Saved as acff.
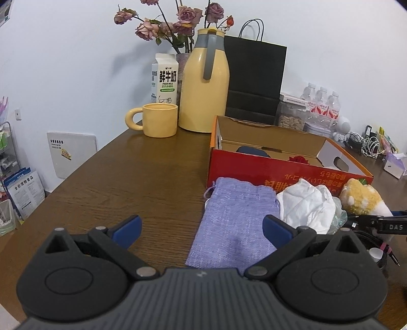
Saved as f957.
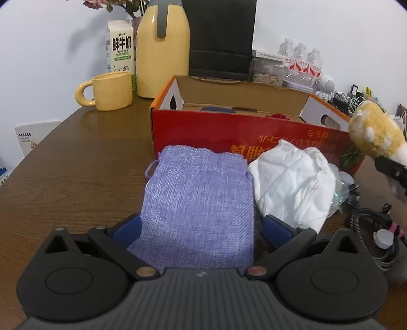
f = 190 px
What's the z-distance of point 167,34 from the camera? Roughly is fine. 14 inches
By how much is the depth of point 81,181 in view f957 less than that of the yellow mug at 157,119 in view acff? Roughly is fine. 10 inches
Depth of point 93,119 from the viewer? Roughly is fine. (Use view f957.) 13 inches
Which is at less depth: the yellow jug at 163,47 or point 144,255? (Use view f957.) point 144,255
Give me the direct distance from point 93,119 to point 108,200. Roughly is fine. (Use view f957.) 10 inches
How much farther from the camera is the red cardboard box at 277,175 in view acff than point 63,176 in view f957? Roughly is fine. 3 inches
